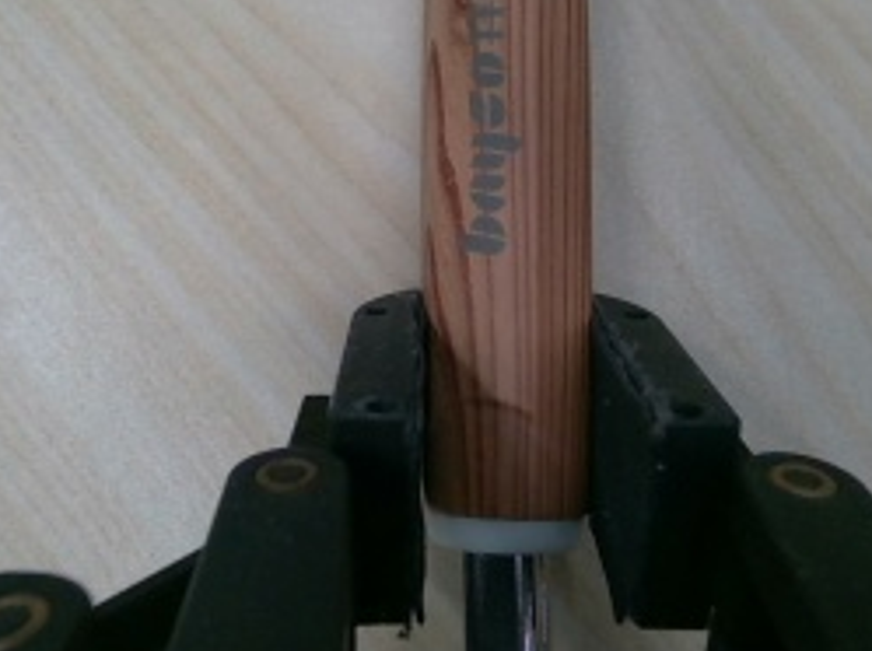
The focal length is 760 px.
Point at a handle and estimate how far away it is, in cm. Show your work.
Position in the image: (509, 1)
Endpoints: (425, 199), (590, 199)
Span in the image = 590 − 425 = 165 px
Real span ≈ 1.8 cm
Distance from the camera = focal length × real span / span in the image = 760 × 1.8 / 165 = 8.3 cm
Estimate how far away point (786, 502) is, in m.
0.062
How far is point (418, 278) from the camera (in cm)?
11.5
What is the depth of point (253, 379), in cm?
11.3
